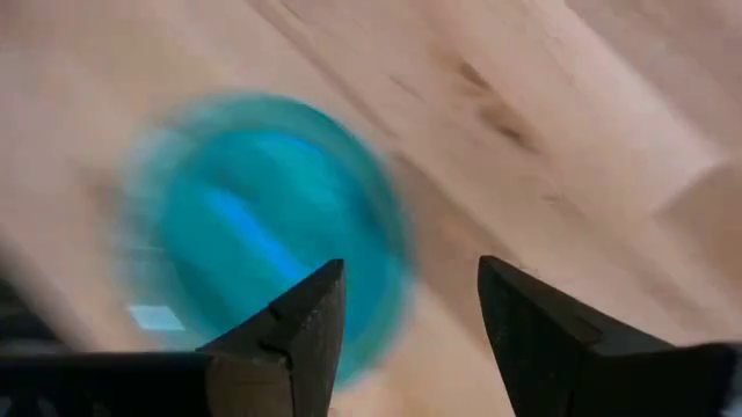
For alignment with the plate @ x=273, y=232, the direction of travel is left.
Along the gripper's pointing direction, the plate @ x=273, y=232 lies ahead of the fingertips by three inches.
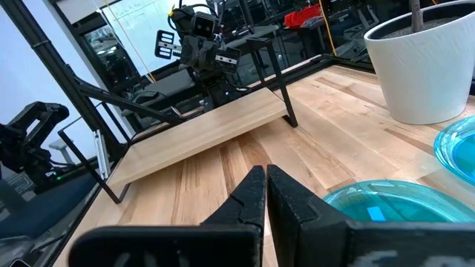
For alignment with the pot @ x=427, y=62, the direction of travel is right.
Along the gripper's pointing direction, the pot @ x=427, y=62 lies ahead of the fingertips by eight inches.
